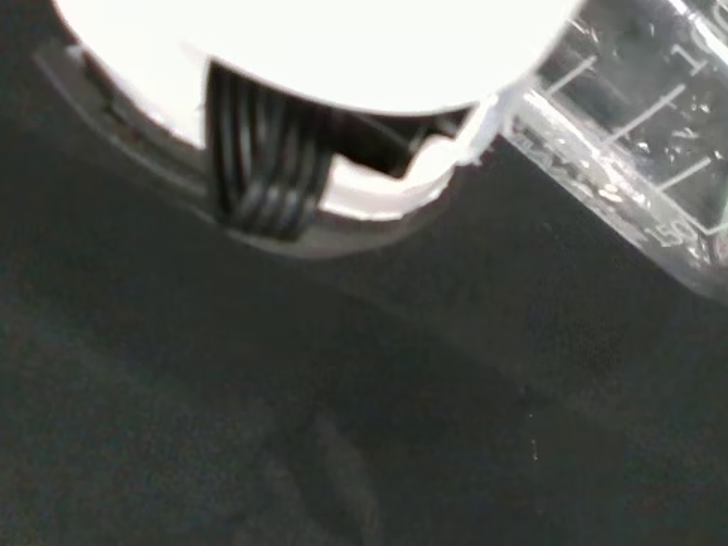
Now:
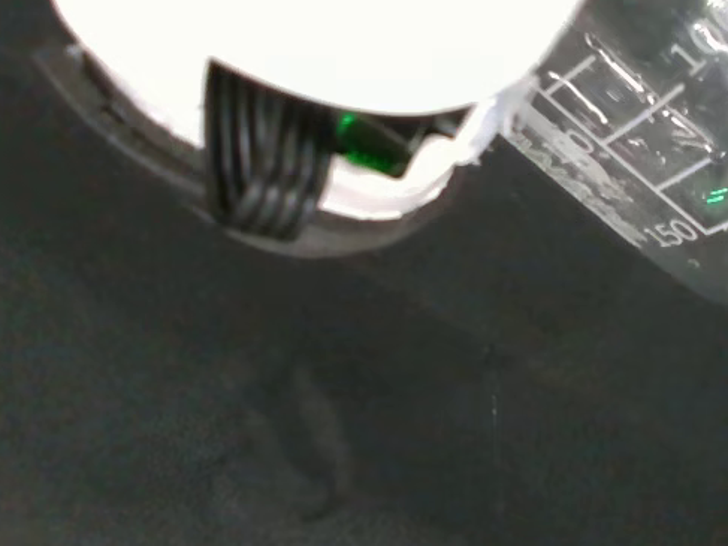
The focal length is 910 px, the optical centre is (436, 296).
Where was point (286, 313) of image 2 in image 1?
[305, 357]
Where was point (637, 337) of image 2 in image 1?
[688, 373]
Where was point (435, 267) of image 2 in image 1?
[463, 303]
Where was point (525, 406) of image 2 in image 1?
[568, 451]
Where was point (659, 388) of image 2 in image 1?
[717, 428]
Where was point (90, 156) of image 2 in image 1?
[97, 200]
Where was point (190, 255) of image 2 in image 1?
[203, 298]
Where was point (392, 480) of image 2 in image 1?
[425, 535]
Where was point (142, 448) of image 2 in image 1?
[156, 504]
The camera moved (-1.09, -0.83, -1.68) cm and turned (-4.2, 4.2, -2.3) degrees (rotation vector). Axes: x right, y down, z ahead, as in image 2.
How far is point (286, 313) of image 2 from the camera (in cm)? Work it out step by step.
Same point in image 1: (305, 357)
Lens distortion: small
Without the rotation = (305, 357) rotated by (4.2, -4.2, 2.3) degrees = (235, 284)
Shift in x = 235 - 286 = -51 px
Pixels from centre = 235 - 436 = -201 px
Depth = (focal length * move right - pixels from centre * move ahead) / shift = (910 * (-1.09) - (-201) * (-1.68)) / (-51) = (-991.9 - 337.68) / (-51) = -1329.58 / (-51) = 26.1 cm
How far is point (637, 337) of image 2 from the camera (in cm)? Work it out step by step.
Same point in image 1: (688, 373)
Lens distortion: small
Without the rotation = (688, 373) rotated by (4.2, -4.2, 2.3) degrees = (615, 314)
Shift in y = 314 - 337 = -23 px
Pixels from centre = 314 - 296 = 18 px
Depth = (focal length * move down - pixels from centre * move ahead) / shift = (910 * (-0.83) - 18 * (-1.68)) / (-23) = (-755.3 - (-30.24)) / (-23) = -725.06 / (-23) = 31.5 cm
